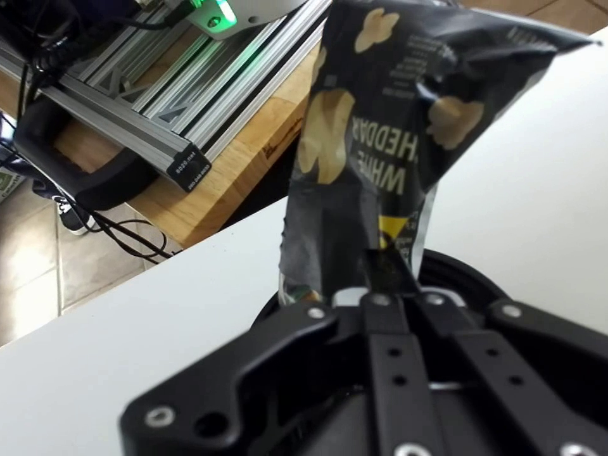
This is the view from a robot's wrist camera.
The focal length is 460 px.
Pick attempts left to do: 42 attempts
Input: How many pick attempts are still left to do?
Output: 42 attempts
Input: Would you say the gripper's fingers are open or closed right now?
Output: Closed, or nearly so
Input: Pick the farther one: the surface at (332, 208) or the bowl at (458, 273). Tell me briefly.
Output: That's the bowl at (458, 273).
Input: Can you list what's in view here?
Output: There is a black gripper, a dark snack bag, a round black container, a white tabletop, a wooden surface with metal rails, some black cables and a tiled floor.
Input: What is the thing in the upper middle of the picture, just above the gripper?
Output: It is a dark snack bag with white lettering and pale popcorn-like shapes on it.
